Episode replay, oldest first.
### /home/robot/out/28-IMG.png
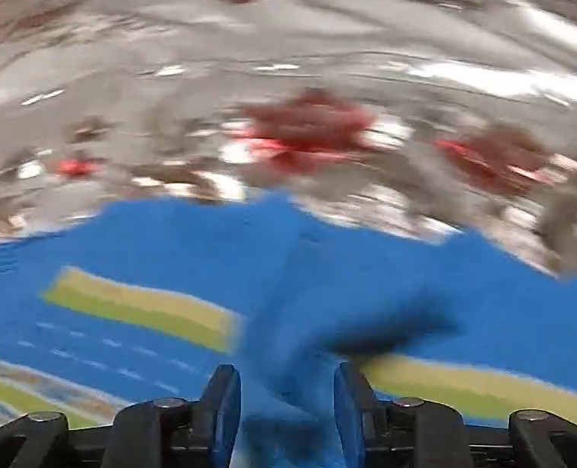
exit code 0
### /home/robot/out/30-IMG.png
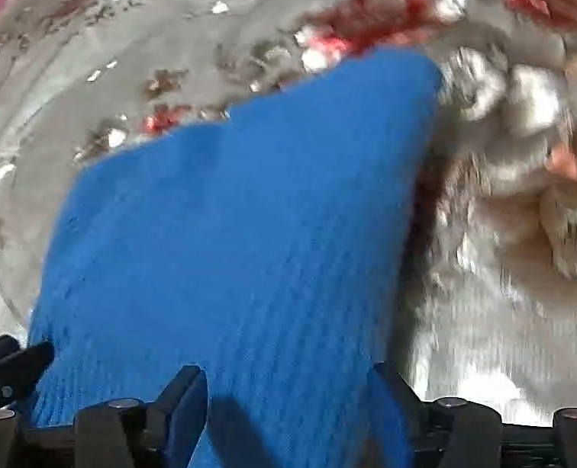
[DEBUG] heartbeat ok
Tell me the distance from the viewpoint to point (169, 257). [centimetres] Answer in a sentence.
The camera is 23.7 cm from point (169, 257).
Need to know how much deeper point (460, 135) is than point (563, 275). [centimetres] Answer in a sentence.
The gap is 6.8 cm.
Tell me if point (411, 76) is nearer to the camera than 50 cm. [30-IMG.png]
Yes.
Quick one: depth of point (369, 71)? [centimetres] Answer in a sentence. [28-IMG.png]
That's 43.9 cm.
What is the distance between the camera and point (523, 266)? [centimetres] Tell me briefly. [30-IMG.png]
Looks like 22.2 cm.
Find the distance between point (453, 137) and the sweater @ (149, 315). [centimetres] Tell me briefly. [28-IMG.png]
Around 23.0 cm, point to point.
